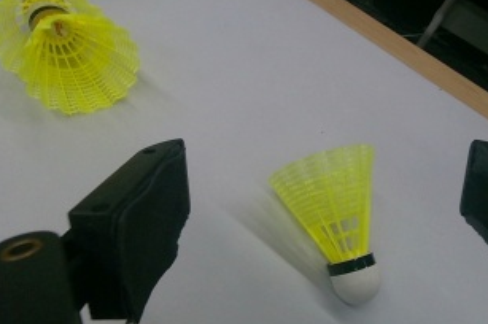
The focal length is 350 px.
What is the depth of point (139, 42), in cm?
27.7
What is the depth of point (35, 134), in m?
0.200
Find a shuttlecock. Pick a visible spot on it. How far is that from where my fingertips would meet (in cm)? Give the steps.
Where the fingertips would meet: pixel (322, 155), depth ≈ 11.2 cm
Shuttlecock: pixel (58, 43), depth ≈ 21.9 cm
Forward = object depth - fingertip depth = 21.9 - 11.2 = 10.7 cm
Right of the fingertips ≈ -16.0 cm
Down from the fingertips ≈ -6.5 cm
Total distance = √(forward² + right² + down²) = √(10.7² + (-16.0)² + (-6.5)²) = 20.3 cm
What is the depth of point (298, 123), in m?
0.272
